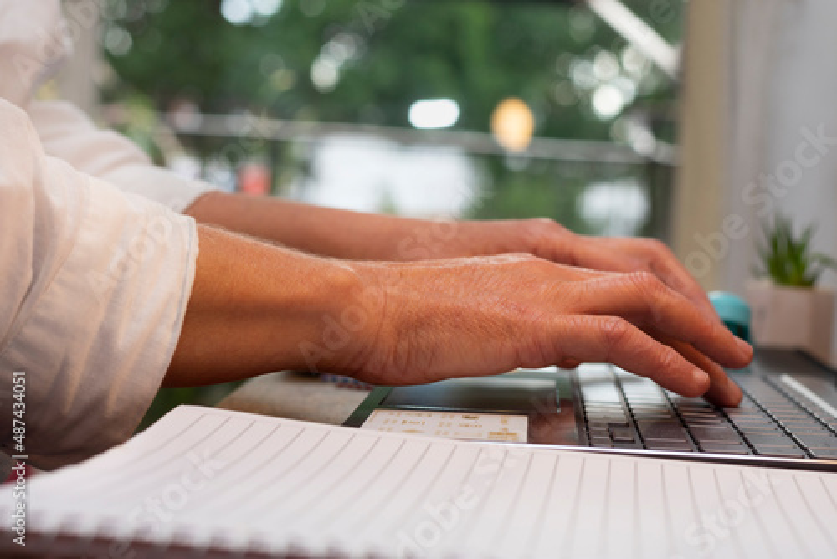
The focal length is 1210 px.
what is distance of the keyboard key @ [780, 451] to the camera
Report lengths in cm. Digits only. 46.5
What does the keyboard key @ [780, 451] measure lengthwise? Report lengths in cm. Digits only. 2.0
